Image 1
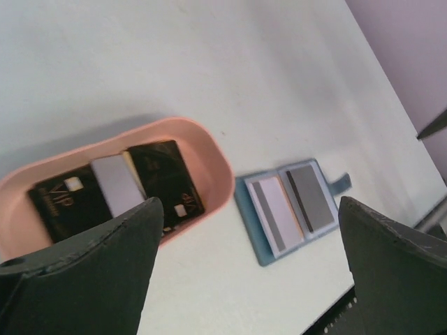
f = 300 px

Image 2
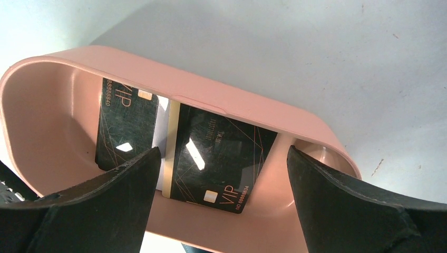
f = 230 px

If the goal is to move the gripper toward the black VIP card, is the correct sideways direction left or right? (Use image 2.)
Left.

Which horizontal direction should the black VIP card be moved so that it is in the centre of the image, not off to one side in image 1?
Right.

